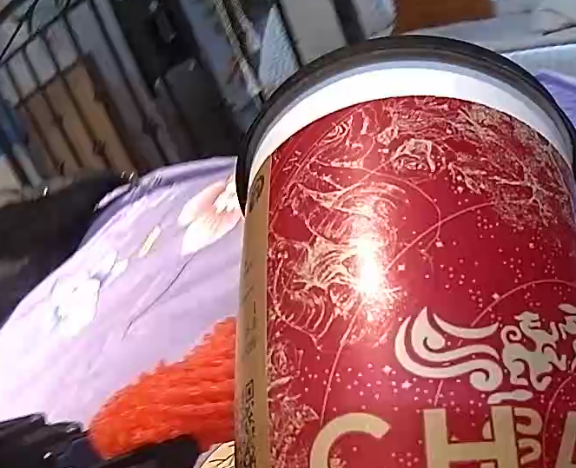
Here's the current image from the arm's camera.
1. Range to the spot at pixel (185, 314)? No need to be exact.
Approximately 39 centimetres.
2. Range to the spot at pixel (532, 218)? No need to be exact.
Approximately 8 centimetres.
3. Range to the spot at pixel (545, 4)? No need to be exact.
Approximately 132 centimetres.
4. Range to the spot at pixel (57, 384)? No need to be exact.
Approximately 40 centimetres.
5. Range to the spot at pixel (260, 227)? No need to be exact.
Approximately 10 centimetres.
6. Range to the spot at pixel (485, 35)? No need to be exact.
Approximately 135 centimetres.
